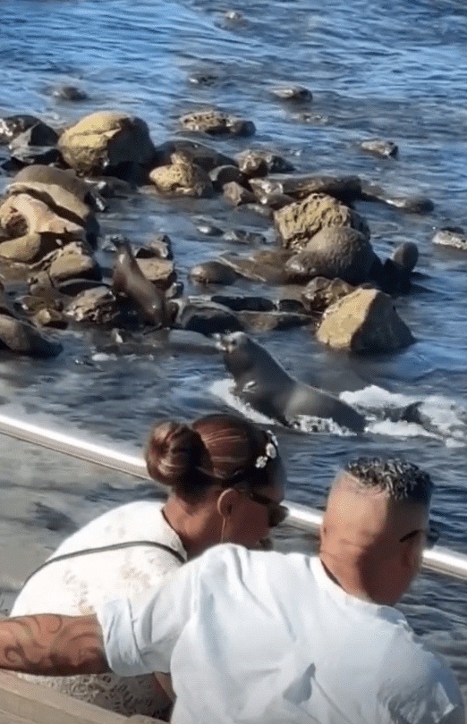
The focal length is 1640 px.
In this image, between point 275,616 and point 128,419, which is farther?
point 128,419

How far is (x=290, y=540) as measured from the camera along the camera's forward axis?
4.31 metres

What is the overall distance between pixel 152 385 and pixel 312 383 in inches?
43.1

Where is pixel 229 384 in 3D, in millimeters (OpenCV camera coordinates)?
(-27, 150, 10822)

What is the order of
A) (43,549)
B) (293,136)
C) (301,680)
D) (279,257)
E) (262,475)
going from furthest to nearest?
(293,136) > (279,257) > (43,549) > (262,475) > (301,680)

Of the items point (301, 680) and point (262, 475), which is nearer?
point (301, 680)

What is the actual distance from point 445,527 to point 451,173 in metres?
7.92

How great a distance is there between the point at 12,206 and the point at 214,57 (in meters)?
7.78

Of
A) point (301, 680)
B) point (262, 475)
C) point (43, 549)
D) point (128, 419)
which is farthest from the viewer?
point (128, 419)

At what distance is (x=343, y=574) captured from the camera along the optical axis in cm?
302

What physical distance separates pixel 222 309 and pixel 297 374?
988 millimetres

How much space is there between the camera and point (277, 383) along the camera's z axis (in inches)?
415

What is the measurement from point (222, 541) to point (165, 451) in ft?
0.79

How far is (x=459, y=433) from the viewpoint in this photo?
34.5ft

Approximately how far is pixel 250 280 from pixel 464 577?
30.5 ft

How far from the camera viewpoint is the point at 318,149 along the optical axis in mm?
16858

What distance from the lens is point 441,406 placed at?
10.9 m

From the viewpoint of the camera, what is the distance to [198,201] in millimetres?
14696

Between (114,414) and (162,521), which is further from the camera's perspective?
(114,414)

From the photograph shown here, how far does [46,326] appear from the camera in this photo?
1146 centimetres

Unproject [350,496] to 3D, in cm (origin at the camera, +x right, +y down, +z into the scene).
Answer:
(22, 25, 304)

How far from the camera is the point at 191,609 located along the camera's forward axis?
308cm

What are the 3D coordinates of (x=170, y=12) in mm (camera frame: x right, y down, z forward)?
(-861, -4778, 22380)
